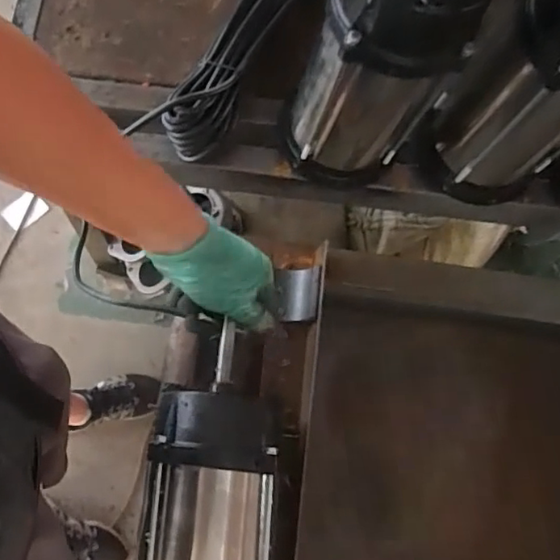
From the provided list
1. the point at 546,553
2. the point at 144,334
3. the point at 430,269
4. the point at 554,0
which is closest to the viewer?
the point at 554,0

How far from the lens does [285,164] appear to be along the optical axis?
2.205 ft

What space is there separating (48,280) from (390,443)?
42.15 inches

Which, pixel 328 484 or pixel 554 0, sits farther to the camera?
pixel 328 484

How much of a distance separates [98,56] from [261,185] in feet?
0.85

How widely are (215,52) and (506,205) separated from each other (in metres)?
0.38

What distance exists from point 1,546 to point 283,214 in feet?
3.80

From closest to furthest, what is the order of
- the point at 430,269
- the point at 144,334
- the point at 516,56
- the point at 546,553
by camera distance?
1. the point at 516,56
2. the point at 430,269
3. the point at 546,553
4. the point at 144,334

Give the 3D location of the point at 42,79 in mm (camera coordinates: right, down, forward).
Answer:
(-154, -128, 349)

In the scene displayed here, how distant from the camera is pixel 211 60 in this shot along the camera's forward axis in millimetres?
650

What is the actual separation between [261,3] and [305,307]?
37.1 centimetres

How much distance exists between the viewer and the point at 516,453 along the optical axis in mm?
808

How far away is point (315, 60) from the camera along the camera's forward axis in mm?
575

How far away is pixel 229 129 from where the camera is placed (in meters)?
0.67

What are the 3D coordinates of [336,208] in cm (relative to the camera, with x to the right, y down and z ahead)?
(12.7, -17.1, 143.9)

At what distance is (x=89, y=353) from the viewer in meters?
1.42

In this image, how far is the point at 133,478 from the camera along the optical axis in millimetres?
1259

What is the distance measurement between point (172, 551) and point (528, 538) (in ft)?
1.77

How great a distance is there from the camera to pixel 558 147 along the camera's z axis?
63.7 cm

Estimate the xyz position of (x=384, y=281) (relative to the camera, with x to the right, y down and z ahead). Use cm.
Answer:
(11.2, 0.4, 65.9)

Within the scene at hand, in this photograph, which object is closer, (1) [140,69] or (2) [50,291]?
(1) [140,69]

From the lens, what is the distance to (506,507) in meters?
0.79

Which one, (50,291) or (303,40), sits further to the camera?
(50,291)
